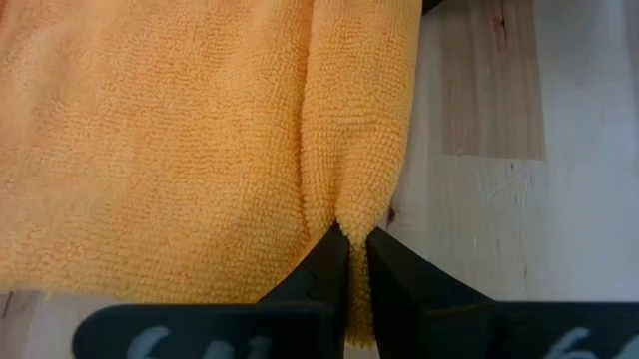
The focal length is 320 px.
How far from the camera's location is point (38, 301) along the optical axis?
111 millimetres

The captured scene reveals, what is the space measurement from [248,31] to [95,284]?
0.102 meters

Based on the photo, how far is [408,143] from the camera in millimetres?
126

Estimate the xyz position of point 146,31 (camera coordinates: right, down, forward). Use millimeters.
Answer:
(-70, -60, 127)

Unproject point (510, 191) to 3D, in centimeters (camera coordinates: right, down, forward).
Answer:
(7.1, 0.3, 12.0)

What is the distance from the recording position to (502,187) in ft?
0.396

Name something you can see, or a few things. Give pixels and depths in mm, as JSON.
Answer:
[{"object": "orange towel", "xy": [180, 140], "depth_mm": 116}]

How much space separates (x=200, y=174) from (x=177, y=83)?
39mm

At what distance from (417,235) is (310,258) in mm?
55

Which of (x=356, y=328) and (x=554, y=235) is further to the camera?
(x=554, y=235)

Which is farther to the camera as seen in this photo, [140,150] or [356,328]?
[140,150]

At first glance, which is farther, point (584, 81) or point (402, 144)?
point (584, 81)

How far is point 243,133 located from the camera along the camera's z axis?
111 mm

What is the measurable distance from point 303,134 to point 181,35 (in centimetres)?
6.7

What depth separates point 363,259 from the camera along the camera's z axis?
0.302 feet

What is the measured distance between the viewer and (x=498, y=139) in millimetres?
125

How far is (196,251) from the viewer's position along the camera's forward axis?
3.91 inches

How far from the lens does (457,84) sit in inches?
5.12
